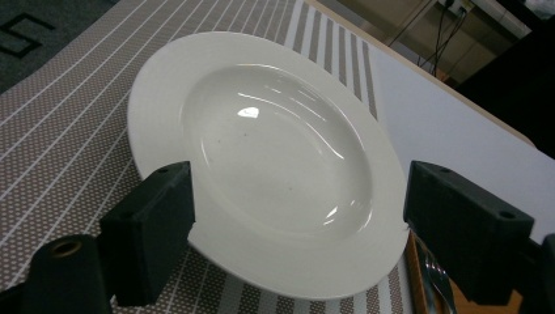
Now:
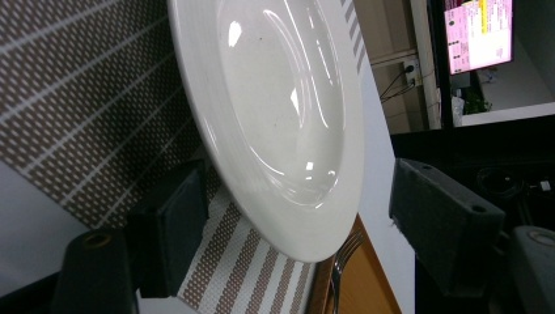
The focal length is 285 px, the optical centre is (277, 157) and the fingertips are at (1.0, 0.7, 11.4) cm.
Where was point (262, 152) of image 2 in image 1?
[280, 223]
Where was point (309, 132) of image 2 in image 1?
[328, 172]
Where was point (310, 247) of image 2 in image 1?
[357, 278]
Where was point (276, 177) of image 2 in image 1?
[299, 238]
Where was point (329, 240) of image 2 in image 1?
[380, 259]
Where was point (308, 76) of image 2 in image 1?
[302, 124]
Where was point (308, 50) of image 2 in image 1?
[290, 107]
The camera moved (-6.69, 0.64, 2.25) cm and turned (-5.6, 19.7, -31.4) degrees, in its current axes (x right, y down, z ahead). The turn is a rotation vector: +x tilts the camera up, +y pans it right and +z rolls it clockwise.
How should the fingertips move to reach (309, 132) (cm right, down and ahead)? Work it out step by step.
Same point in image 1: (328, 172)
Lens distortion: small
With the camera's turn undone = (328, 172) rotated by (5.6, -19.7, 31.4) degrees = (226, 143)
Shift in x = 226 - 309 = -83 px
Pixels from centre = 226 - 277 = -51 px
Depth = (focal length * move right - pixels from centre * move ahead) / shift = (285 * (-6.69) - (-51) * 2.25) / (-83) = (-1906.65 - (-114.75)) / (-83) = -1791.9 / (-83) = 21.6 cm
Right of the camera = (x - centre x) * depth / focal length = (309 - 277) * 21.6 / 285 = 2.4 cm
Down from the camera = (y - centre y) * depth / focal length = (132 - 157) * 21.6 / 285 = -1.9 cm
Offset = (right, down, depth) - fingertips = (2.4, -1.9, 21.6) - (1.0, 0.7, 11.4) = (1.4, -2.6, 10.2) cm
Would closing now pinch that exact spot? no
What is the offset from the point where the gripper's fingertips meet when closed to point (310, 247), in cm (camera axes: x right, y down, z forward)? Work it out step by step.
Same point in image 1: (357, 278)
Lens distortion: small
With the camera's turn undone = (357, 278) rotated by (5.6, -19.7, 31.4) degrees = (196, 244)
Shift in x = 196 - 310 = -114 px
Pixels from centre = 196 - 277 = -81 px
Depth = (focal length * move right - pixels from centre * move ahead) / shift = (285 * (-6.69) - (-81) * 2.25) / (-114) = (-1906.65 - (-182.25)) / (-114) = -1724.4 / (-114) = 15.1 cm
Right of the camera = (x - centre x) * depth / focal length = (310 - 277) * 15.1 / 285 = 1.7 cm
Down from the camera = (y - centre y) * depth / focal length = (247 - 157) * 15.1 / 285 = 4.8 cm
Offset = (right, down, depth) - fingertips = (1.7, 4.8, 15.1) - (1.0, 0.7, 11.4) = (0.7, 4.1, 3.7) cm
Would closing now pinch that exact spot? no
